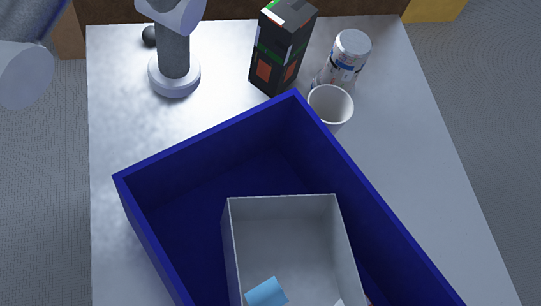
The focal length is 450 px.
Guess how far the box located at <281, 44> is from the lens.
The range from the camera to the box located at <281, 44> is 752 millimetres.

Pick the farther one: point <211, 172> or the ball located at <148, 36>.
Out of point <211, 172> and the ball located at <148, 36>, the one further from the camera is the ball located at <148, 36>.

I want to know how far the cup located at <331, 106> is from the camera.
Measured from the camera, the cup located at <331, 106> is 834 millimetres away.

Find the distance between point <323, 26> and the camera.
From where the picture was taken, point <323, 26> is about 996 millimetres away.

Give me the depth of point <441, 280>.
From where the picture was taken, point <441, 280> is about 585 millimetres away.

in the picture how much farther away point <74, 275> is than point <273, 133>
The offset in depth of point <74, 275> relative to point <273, 133> is 729 millimetres.

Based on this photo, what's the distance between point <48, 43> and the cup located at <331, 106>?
From point <48, 43> to the cup located at <331, 106> it is 1558 millimetres.

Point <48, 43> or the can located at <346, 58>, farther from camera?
Comparing the can located at <346, 58> and point <48, 43>, the more distant object is point <48, 43>.

